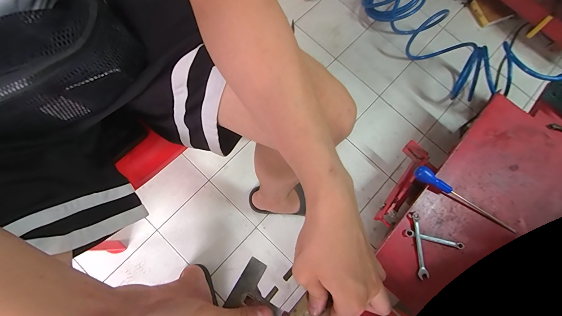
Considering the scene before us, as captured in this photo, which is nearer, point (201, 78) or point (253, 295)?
point (253, 295)

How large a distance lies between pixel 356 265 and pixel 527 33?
1.119 m

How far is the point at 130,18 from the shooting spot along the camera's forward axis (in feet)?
0.973

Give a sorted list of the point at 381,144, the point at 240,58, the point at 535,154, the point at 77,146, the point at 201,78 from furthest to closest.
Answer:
the point at 381,144 > the point at 535,154 > the point at 77,146 > the point at 201,78 > the point at 240,58

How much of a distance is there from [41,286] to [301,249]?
20.9cm

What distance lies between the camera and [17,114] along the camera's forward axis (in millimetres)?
271

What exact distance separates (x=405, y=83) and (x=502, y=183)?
16.58 inches

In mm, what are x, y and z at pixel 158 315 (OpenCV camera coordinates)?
(-97, 124, 204)

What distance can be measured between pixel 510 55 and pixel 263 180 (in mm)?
724

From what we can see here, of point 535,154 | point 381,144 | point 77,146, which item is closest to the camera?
point 77,146

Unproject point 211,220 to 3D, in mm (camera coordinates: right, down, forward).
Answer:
(-202, 182, 754)

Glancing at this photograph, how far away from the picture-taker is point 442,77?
88.8cm

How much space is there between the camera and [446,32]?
2.982ft

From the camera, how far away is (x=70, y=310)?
0.196 m

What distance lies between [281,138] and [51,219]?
27.8 centimetres

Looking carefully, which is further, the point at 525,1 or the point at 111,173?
the point at 525,1

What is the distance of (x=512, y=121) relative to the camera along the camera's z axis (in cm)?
66.4

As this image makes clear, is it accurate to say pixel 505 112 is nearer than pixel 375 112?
Yes

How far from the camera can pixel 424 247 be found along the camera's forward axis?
0.592 meters

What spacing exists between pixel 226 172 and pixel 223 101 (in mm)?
508

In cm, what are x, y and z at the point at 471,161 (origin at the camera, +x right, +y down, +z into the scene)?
(47.4, 0.8, 64.5)

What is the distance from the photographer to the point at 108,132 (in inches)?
15.16

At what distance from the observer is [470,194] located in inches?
24.55
